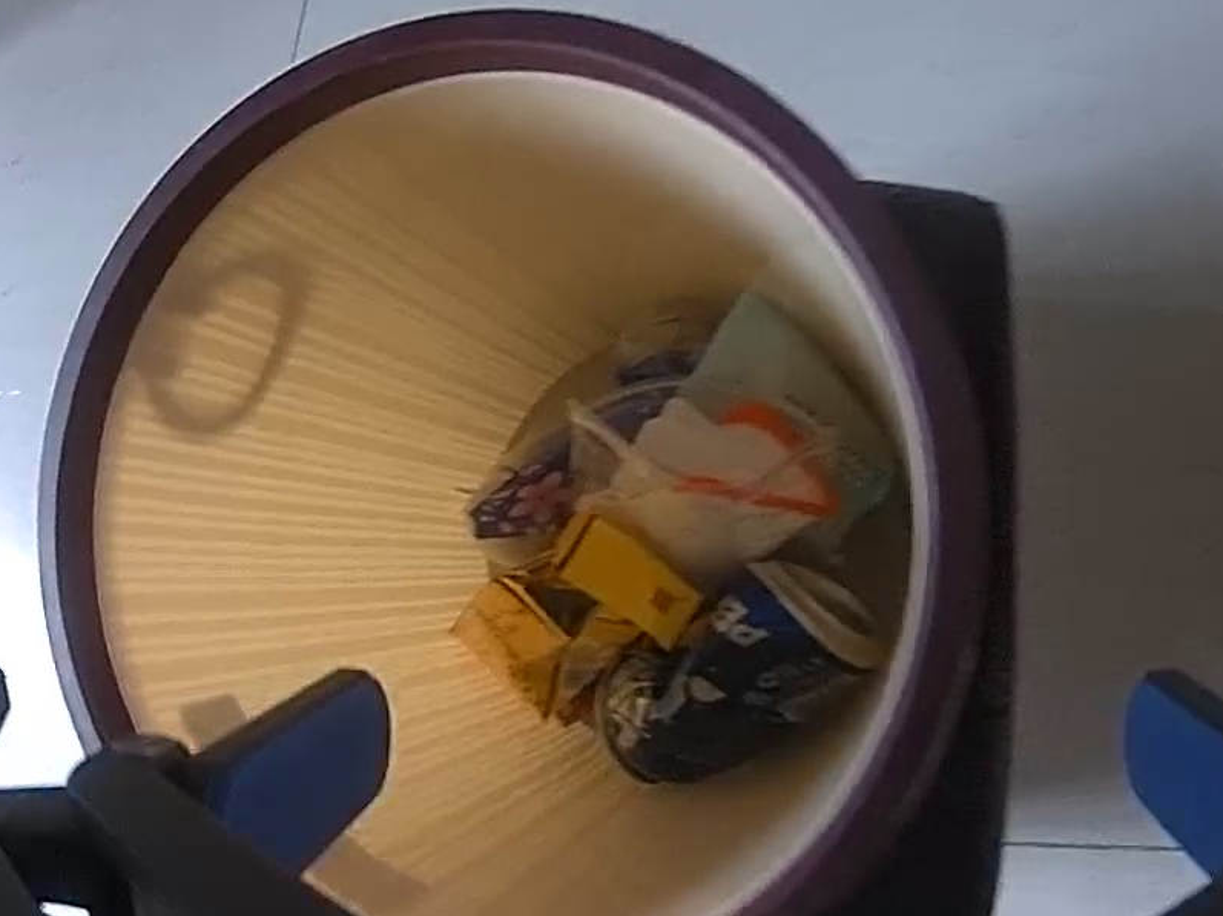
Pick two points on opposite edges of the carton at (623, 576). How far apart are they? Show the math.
Actual span: about 5.8 cm
Opposite edges: (561, 535), (693, 622)
Span in pixels = sqrt((693 - 561)^2 + (622 - 535)^2) = 158 px
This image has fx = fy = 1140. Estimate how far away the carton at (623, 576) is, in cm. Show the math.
Depth = focal length * actual span / span in pixels = 1140 * 5.8 / 158 = 41.8 cm
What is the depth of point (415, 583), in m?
0.441
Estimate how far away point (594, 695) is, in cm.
42.7
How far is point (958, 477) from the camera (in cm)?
23.0
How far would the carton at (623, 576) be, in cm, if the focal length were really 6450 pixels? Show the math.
Depth = focal length * actual span / span in pixels = 6450 * 5.8 / 158 = 236.8 cm
